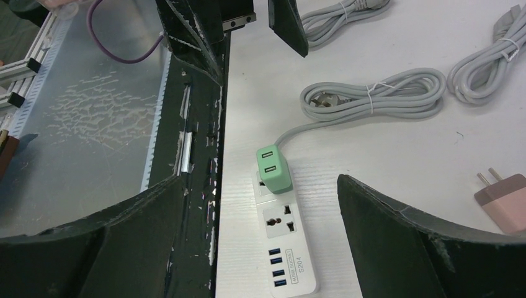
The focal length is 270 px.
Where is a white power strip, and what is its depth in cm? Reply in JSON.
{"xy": [293, 282], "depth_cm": 27.0}
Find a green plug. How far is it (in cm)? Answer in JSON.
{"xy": [275, 174], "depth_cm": 27.7}
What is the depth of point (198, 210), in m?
0.369
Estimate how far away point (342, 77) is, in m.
0.402
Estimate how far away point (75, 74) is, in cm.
60.9
